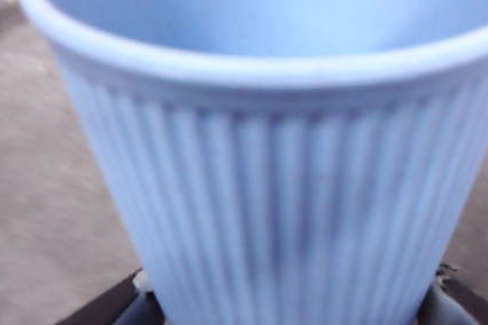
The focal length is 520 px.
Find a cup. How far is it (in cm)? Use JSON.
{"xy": [289, 71], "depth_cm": 5.0}
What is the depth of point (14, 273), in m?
0.173
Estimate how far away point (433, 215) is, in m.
0.073
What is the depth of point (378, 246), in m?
0.071
